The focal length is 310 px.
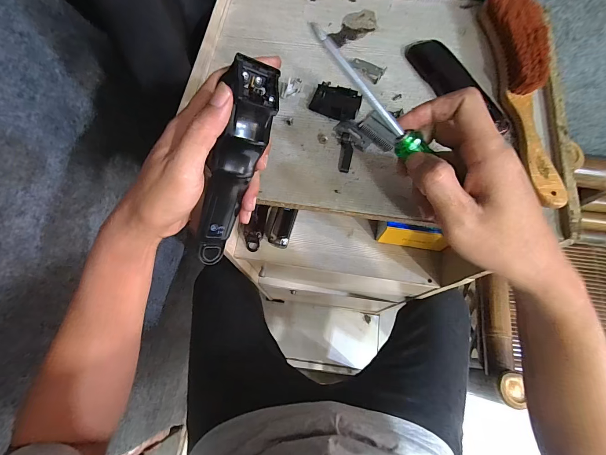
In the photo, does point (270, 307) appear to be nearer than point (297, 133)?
No

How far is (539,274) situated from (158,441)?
0.995 m

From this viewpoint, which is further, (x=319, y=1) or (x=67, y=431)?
(x=319, y=1)

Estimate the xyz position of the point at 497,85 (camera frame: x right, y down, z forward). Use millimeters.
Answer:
(212, -155, 339)

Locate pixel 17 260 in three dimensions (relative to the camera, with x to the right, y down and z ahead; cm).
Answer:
(-35.0, 4.0, 38.1)

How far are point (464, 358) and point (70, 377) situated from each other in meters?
0.627

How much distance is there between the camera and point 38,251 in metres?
0.406

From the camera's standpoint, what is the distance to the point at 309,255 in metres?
0.574

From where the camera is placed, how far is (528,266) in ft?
0.670

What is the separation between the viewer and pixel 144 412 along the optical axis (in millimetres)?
741

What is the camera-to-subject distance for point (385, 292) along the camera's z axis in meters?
0.797

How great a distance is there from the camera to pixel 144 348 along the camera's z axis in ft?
2.335

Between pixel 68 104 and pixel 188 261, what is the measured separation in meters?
0.511

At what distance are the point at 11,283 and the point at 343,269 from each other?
0.468 metres

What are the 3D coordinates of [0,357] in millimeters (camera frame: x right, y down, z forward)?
(-360, 155, 369)

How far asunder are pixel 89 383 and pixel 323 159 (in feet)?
1.008

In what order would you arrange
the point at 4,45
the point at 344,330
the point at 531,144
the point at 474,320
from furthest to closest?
the point at 344,330, the point at 474,320, the point at 4,45, the point at 531,144

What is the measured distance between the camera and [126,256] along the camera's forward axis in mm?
252

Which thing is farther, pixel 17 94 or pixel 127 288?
pixel 17 94

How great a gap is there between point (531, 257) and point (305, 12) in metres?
0.369

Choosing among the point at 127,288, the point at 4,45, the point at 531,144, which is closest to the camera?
the point at 127,288

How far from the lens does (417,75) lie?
0.349 m

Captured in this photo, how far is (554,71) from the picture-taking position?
13.15 inches
